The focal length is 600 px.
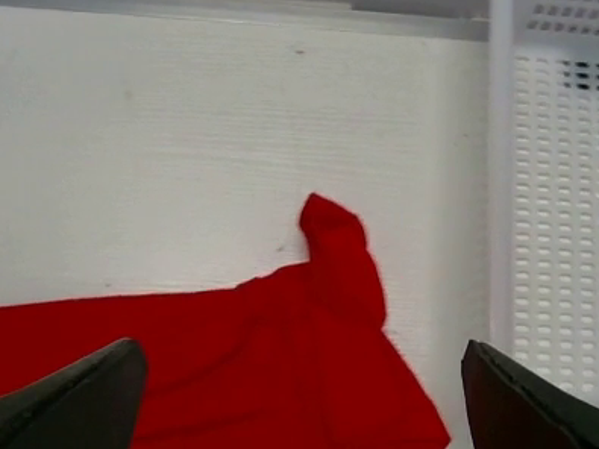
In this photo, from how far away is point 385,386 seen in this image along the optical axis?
15.38 inches

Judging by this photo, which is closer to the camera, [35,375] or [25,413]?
[25,413]

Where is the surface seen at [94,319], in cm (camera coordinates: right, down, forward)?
(-13.9, 6.5, 40.5)

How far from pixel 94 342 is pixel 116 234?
0.252 feet

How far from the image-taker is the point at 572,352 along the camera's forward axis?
397 mm

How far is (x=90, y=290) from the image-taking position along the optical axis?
0.41m

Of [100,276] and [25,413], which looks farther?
[100,276]

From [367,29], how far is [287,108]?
3.67 inches

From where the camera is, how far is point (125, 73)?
464 millimetres

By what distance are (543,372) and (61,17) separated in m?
0.44

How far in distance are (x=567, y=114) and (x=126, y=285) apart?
0.35 meters

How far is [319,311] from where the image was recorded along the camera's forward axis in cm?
40.5

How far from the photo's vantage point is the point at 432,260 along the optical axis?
0.42m

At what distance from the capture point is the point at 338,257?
41.7 cm

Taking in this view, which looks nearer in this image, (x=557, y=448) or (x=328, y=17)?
(x=557, y=448)

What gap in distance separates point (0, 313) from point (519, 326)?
0.36 m

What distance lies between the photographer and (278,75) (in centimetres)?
46.4

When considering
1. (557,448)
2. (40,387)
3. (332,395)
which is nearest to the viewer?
(557,448)

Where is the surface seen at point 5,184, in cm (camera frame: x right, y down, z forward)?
(-21.0, -2.8, 43.8)

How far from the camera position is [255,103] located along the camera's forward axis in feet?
1.50

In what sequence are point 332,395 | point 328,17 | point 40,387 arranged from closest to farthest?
1. point 40,387
2. point 332,395
3. point 328,17

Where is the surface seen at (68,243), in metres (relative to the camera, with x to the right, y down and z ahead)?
(-0.161, 0.014, 0.424)

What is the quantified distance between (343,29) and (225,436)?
1.038 feet
